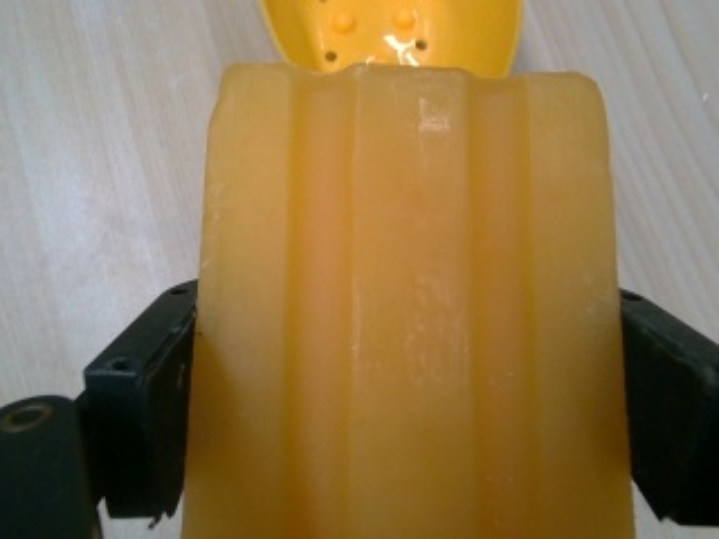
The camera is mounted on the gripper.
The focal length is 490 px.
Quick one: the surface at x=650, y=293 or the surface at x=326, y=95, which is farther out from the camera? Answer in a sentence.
Between the surface at x=326, y=95 and the surface at x=650, y=293, the greater distance from the camera belongs to the surface at x=650, y=293.
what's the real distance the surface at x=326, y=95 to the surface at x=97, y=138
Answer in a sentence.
The straight-line distance between the surface at x=326, y=95 and the surface at x=97, y=138 is 13.7 centimetres.
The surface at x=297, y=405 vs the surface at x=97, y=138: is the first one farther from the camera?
Nope.
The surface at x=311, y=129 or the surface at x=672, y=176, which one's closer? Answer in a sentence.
Of the surface at x=672, y=176 and the surface at x=311, y=129, nearest the camera position is the surface at x=311, y=129.
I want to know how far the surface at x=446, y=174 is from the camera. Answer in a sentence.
The distance between the lens and the surface at x=446, y=174 is 7.8 centimetres.
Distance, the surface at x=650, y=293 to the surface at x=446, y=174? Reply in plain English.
Straight-line distance, the surface at x=650, y=293 to the surface at x=446, y=174: 14.7 centimetres.
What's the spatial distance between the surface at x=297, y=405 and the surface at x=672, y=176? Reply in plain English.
Straight-line distance, the surface at x=297, y=405 to the surface at x=672, y=176: 19.0 centimetres.
